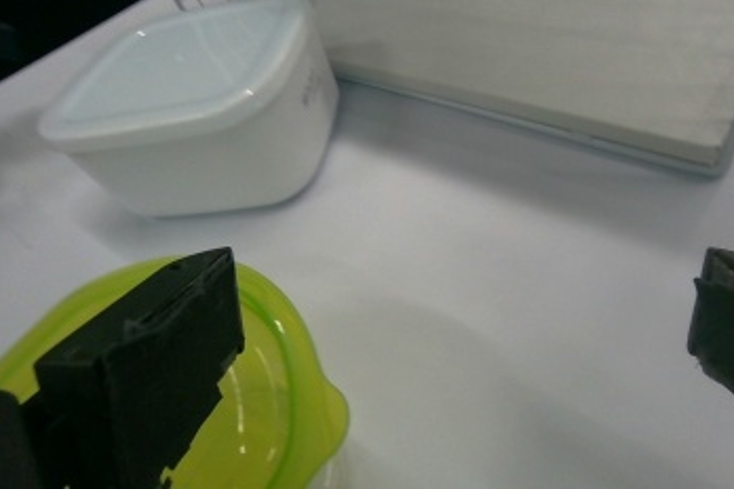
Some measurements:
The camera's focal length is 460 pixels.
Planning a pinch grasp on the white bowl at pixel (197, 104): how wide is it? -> 13.6 centimetres
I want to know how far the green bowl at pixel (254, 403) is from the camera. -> 16.4 centimetres
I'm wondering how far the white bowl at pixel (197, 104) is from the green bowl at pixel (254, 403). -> 12.1 centimetres
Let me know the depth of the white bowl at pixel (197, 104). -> 18.7 centimetres
